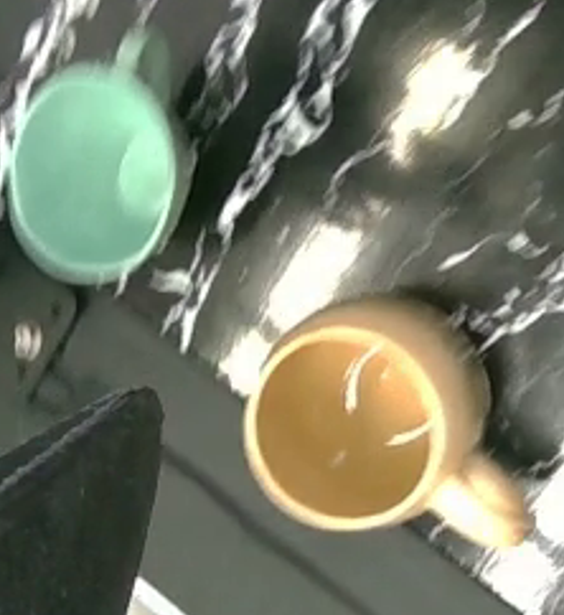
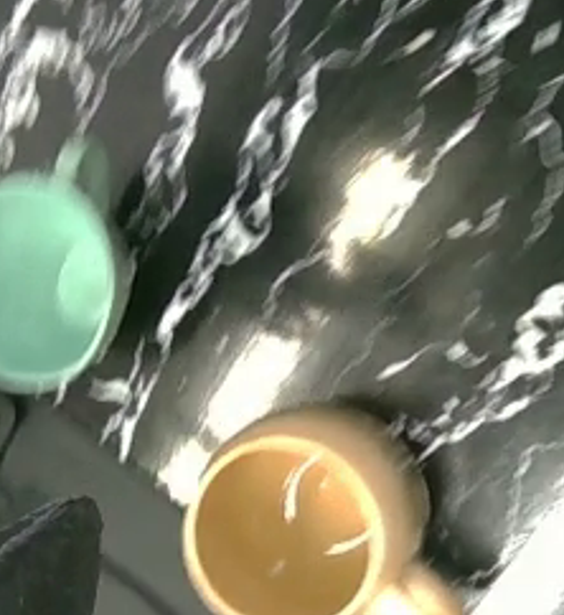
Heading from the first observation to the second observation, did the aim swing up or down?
up

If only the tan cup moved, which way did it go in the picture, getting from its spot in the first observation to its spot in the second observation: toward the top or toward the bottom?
toward the bottom

